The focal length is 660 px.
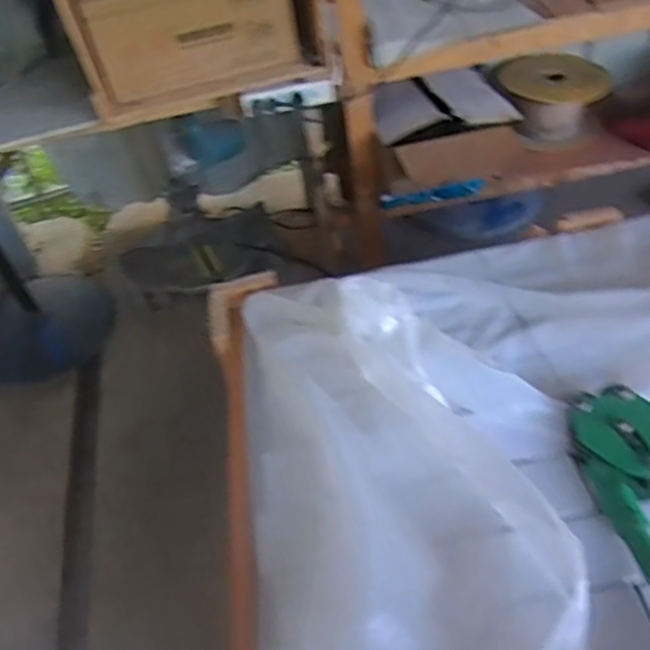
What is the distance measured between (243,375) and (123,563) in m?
0.869

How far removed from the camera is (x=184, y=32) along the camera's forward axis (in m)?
1.445

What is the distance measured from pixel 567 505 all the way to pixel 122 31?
1.311m

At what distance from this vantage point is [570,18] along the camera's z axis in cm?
162.9

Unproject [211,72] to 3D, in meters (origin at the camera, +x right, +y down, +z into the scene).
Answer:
(-0.258, -0.573, 1.499)

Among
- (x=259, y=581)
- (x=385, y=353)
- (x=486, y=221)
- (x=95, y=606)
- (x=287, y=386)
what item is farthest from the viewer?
(x=486, y=221)

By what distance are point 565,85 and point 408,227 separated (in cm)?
62.4

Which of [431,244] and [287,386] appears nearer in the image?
[287,386]

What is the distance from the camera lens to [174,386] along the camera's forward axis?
1.701 m

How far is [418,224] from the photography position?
215.2 cm

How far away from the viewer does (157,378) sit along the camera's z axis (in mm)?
1719

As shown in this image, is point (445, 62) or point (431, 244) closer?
point (445, 62)

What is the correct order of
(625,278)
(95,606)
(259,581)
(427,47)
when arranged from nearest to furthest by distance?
(259,581), (625,278), (95,606), (427,47)

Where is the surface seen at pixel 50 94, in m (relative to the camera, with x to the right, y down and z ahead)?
(-0.672, -0.563, 1.617)

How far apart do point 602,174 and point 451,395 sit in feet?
5.015

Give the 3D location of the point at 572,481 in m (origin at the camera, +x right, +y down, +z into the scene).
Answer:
(0.237, 0.150, 0.634)

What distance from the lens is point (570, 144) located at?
190.3cm

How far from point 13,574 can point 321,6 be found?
1400mm

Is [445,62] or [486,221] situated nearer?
[445,62]

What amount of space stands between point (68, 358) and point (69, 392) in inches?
3.92

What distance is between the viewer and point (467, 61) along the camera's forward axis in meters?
1.583

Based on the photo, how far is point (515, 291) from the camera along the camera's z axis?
2.739 ft

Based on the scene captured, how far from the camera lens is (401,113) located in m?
1.623
